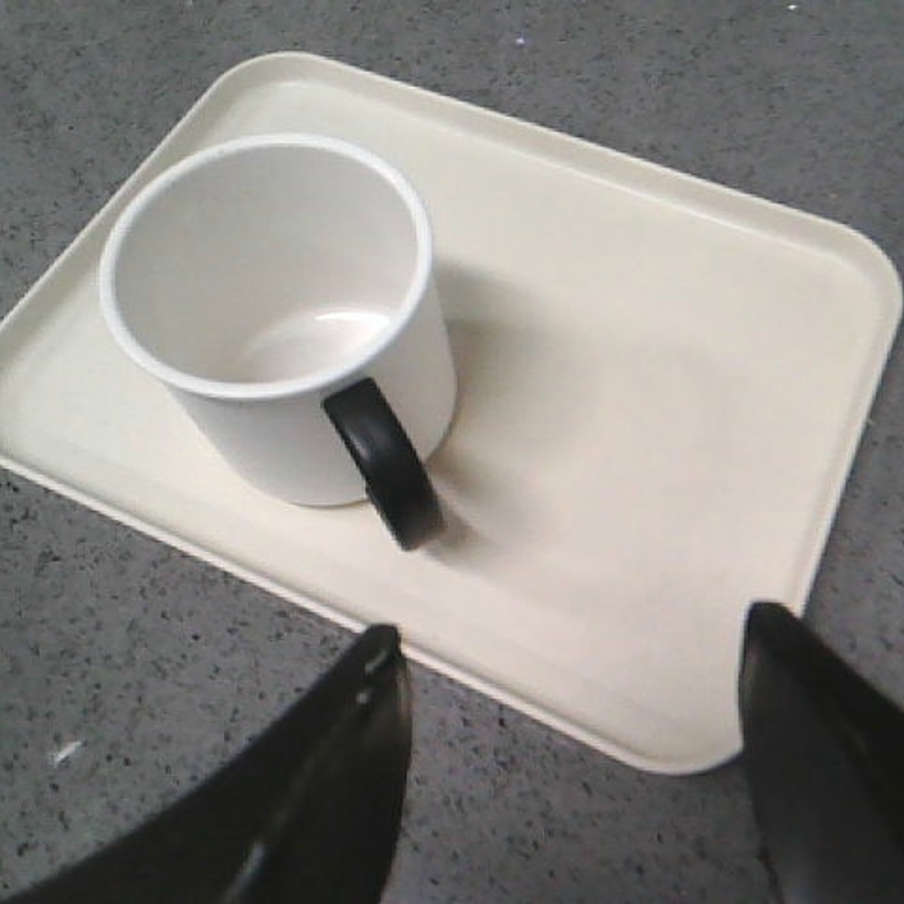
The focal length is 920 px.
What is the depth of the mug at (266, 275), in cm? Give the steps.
Actual size ~ 11.6 cm
Endpoints: (244, 140), (305, 504)
Apparent size = sqrt((305 - 244)**2 + (504 - 140)**2) = 369 px
Depth = focal length * actual size / apparent size = 920 * 11.6 / 369 = 28.9 cm
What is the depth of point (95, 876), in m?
0.065
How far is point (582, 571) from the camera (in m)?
0.312
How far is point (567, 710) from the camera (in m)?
0.289
